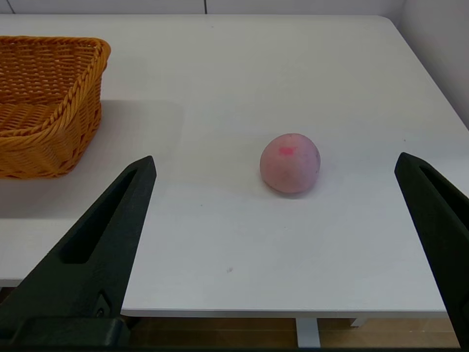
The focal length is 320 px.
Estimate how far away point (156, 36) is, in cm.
53.7
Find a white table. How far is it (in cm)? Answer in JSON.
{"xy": [245, 73], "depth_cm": 45.4}
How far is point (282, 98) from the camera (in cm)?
41.0
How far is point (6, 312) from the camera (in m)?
0.063
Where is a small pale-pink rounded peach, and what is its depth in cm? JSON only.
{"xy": [289, 164], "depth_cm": 28.1}
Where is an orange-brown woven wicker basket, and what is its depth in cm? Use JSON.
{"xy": [15, 105], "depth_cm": 40.2}
